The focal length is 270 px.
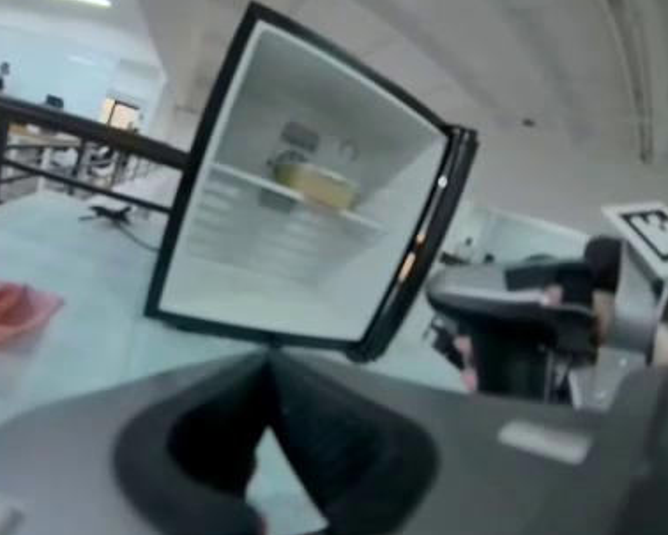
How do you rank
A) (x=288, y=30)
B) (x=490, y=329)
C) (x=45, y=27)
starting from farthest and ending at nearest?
(x=45, y=27) > (x=288, y=30) > (x=490, y=329)

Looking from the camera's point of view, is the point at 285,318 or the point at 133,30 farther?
the point at 133,30

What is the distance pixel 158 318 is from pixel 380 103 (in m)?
0.453

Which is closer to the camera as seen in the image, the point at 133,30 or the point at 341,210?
the point at 341,210

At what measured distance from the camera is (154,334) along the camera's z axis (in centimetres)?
31.6

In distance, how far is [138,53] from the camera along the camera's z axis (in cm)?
234.7

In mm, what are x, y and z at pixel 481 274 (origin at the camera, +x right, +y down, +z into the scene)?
(85, 6, 154)

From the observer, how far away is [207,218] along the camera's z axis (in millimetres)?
469

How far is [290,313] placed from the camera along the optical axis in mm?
474

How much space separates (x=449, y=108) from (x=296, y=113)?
4338 millimetres

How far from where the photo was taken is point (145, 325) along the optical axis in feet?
1.051

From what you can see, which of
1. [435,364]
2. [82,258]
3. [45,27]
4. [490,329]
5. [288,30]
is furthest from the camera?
[45,27]

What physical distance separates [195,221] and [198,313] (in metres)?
0.209

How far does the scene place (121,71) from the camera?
7.691 ft

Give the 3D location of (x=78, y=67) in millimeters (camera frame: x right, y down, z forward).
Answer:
(-3521, -2808, 1977)

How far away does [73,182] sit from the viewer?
0.592 meters

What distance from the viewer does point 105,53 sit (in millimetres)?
2101

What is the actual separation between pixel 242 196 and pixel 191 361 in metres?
0.319

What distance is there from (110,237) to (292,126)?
0.489 m

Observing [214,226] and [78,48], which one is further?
[78,48]

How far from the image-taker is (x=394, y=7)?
214.2 centimetres

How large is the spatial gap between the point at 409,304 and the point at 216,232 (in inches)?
15.27

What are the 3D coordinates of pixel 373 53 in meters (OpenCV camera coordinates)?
(0.735, -2.983, 3.147)
